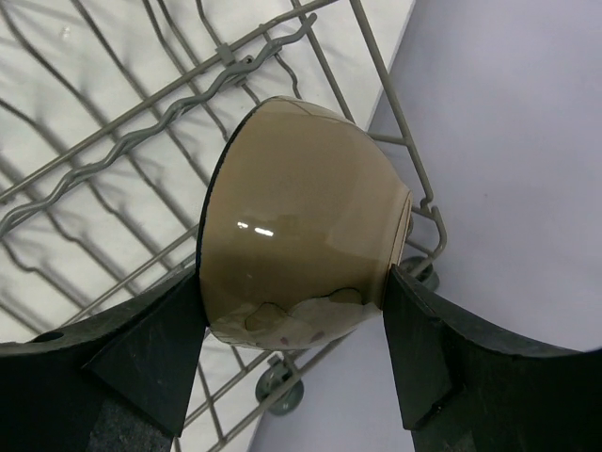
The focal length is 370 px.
The distance between the lens and the tan bowl at <301, 236> is 115 millimetres.
The distance between the lens and the point at <546, 172> is 213 millimetres.
The distance between the lens and the point at <212, 47> is 232 millimetres.
The distance between the lens and the point at <350, 313> is 126 millimetres.
The distance between the lens and the point at <44, 306> is 235 millimetres.
The distance between the lens and the point at <463, 32> is 284 millimetres.
